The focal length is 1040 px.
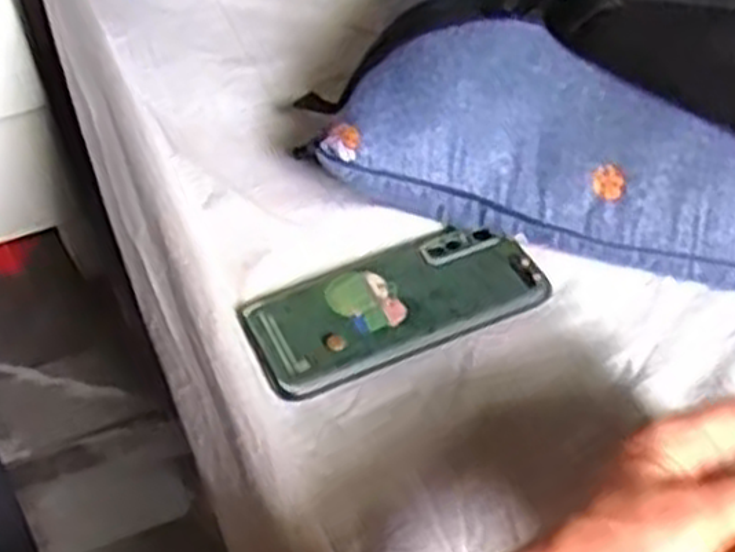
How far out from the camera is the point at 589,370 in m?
0.54

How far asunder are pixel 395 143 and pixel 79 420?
2.272 ft

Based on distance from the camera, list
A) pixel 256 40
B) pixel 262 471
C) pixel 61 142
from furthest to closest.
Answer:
pixel 61 142, pixel 256 40, pixel 262 471

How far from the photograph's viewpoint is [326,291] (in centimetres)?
58.3

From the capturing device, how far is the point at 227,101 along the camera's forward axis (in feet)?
2.33

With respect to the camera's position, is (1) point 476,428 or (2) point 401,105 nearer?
(1) point 476,428

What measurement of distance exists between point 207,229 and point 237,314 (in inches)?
2.86

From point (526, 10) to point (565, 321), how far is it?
178mm

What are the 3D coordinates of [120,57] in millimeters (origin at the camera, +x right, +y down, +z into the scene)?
(-170, -150, 727)

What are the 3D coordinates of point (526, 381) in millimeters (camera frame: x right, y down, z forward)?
(82, 55, 534)

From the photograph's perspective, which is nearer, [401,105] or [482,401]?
[482,401]

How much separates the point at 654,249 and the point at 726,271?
0.04 meters

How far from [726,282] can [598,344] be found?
76mm

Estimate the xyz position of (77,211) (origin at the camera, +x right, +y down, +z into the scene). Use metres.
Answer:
(-0.308, -0.068, 1.120)

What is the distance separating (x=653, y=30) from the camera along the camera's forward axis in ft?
1.85

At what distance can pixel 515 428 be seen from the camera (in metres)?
0.51

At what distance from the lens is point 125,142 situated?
682 millimetres

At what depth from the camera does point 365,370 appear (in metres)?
0.55

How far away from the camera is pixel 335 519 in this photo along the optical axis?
480 mm

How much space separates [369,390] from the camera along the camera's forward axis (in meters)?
0.54

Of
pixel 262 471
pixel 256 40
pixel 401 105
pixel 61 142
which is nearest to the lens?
pixel 262 471

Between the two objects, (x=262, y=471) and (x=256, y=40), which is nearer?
(x=262, y=471)

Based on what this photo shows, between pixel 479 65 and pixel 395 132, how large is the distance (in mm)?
61
